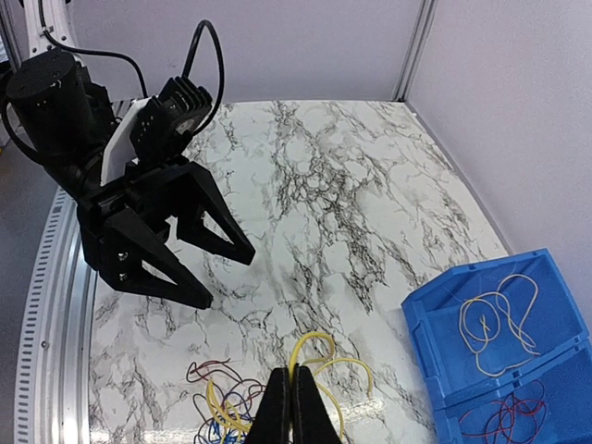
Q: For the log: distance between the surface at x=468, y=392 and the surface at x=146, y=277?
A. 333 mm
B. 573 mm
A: A. 333 mm
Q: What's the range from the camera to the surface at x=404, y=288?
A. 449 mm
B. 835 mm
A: A. 449 mm
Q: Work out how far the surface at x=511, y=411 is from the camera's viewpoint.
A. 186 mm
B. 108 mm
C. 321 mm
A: C. 321 mm
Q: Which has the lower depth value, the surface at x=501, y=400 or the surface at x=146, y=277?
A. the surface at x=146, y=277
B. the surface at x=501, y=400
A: A. the surface at x=146, y=277
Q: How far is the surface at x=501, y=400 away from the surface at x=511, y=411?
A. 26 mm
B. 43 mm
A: A. 26 mm
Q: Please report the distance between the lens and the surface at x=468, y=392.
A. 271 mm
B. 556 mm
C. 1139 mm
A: A. 271 mm
